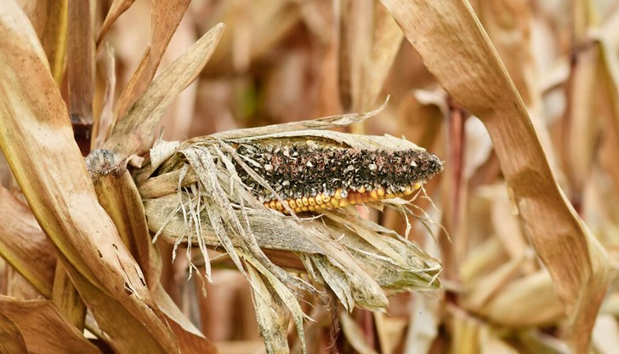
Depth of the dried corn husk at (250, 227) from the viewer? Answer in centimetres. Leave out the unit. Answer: 71.2
